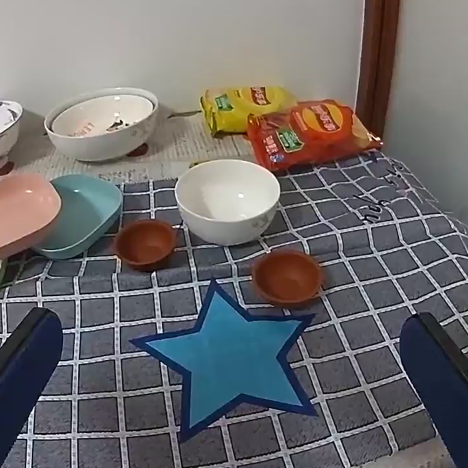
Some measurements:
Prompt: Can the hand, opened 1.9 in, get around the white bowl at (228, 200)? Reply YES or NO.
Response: NO

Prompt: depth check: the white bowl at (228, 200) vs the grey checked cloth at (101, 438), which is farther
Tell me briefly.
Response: That would be the white bowl.

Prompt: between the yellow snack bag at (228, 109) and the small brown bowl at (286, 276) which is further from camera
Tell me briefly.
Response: The yellow snack bag is deeper.

